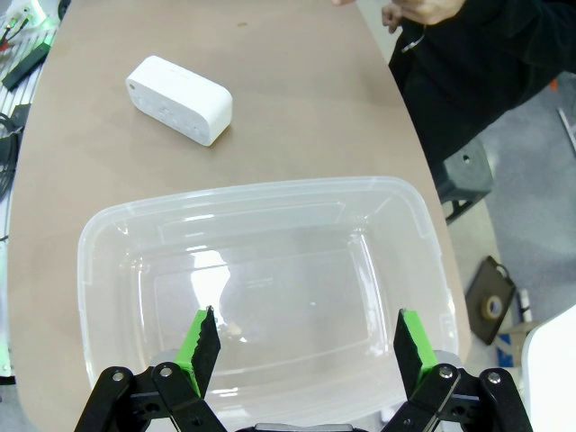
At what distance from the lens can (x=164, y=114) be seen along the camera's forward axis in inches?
14.73

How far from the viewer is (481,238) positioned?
4.970ft

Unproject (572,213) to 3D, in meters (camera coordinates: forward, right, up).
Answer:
(1.767, 2.105, 0.065)

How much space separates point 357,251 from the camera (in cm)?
39.0

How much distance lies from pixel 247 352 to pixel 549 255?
6.995 ft

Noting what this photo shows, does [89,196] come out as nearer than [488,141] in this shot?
Yes

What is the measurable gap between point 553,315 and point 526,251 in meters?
0.470

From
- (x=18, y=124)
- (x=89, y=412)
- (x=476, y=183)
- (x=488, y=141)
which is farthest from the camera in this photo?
(x=488, y=141)

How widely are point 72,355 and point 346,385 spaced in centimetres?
31.7

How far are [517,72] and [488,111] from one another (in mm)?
114

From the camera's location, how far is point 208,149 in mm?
401

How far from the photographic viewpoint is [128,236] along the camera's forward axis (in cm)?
29.6

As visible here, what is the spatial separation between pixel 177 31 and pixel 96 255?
40.0 centimetres

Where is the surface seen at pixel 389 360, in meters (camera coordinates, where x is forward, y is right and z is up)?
(0.358, 0.121, -0.166)

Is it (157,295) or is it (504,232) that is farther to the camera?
(504,232)

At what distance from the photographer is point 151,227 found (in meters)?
0.294

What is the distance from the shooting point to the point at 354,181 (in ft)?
1.017

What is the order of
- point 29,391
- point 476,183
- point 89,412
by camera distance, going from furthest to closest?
1. point 476,183
2. point 29,391
3. point 89,412

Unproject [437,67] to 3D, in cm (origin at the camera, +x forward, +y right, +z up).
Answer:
(54.0, 28.8, 29.9)

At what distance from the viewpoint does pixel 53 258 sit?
32.2 cm

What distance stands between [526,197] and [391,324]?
193.4 centimetres

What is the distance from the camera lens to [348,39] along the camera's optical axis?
1.694 feet

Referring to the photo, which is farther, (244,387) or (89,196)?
(89,196)
